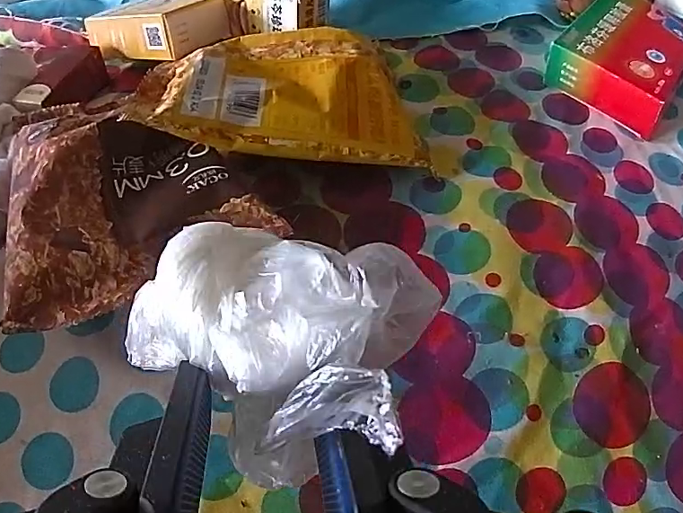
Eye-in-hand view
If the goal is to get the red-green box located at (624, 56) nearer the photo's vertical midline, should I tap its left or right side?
right
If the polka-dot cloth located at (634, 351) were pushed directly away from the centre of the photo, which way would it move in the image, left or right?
right
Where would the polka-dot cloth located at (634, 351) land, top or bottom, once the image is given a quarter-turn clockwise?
bottom
